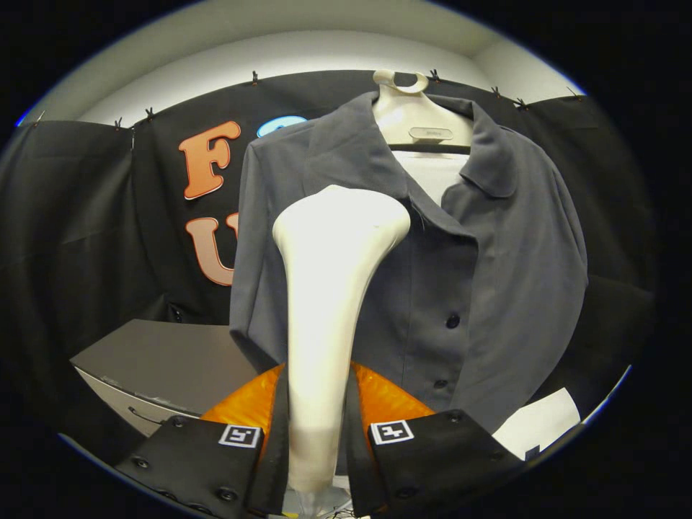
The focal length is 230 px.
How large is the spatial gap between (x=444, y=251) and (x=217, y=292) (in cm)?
93.5

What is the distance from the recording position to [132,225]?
25.29 inches

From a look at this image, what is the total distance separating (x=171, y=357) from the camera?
0.334 meters

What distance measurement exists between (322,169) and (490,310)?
9.07 inches

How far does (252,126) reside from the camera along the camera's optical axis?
2.175 feet

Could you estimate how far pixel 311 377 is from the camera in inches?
3.97

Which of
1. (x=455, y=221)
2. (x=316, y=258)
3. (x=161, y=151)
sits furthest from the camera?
(x=161, y=151)

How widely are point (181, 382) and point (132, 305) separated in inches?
27.89

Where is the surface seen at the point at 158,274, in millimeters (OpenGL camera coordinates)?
(-824, -78, -783)

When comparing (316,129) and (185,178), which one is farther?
(185,178)

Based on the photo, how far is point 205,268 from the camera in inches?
32.82

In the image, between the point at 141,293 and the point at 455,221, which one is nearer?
the point at 455,221

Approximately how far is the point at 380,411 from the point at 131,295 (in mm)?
1064

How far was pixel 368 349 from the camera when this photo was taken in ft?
0.745

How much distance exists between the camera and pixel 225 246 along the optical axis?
0.804 metres

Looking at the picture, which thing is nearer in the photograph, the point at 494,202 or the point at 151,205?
the point at 494,202

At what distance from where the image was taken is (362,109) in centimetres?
17.9

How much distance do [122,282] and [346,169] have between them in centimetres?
99.8

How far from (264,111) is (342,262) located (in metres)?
0.875

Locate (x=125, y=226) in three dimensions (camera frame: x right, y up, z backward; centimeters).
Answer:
(-88.7, 16.2, -60.6)

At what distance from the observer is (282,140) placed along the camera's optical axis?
0.664 feet

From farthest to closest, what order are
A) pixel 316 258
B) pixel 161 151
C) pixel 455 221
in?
pixel 161 151, pixel 455 221, pixel 316 258

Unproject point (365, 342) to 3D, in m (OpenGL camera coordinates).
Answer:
(0.022, -0.098, -0.227)
